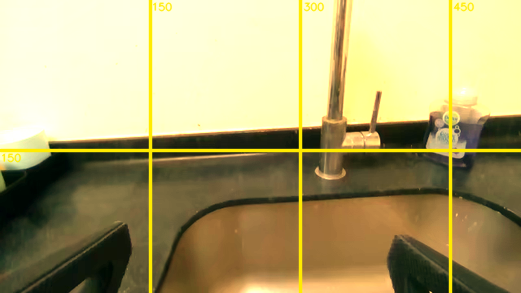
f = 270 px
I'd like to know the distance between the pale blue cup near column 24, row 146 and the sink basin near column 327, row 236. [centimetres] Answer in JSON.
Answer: {"estimate_cm": 49.9}
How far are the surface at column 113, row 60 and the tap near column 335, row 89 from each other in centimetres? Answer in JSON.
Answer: {"estimate_cm": 36.7}
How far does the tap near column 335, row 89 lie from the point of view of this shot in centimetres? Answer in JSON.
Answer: {"estimate_cm": 37.3}
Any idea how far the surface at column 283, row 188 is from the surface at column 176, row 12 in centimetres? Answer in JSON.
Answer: {"estimate_cm": 32.4}
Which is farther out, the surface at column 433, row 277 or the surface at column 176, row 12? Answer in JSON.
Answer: {"estimate": "surface at column 176, row 12"}
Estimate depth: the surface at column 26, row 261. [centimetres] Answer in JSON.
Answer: {"estimate_cm": 31.0}
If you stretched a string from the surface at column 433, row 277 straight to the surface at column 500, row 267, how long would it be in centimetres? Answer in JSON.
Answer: {"estimate_cm": 35.3}
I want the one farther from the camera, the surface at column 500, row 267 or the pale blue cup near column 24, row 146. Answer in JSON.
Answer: {"estimate": "pale blue cup near column 24, row 146"}
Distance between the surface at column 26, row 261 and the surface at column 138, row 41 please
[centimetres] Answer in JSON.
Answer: {"estimate_cm": 34.2}
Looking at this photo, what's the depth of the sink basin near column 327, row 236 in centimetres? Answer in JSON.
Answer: {"estimate_cm": 40.7}
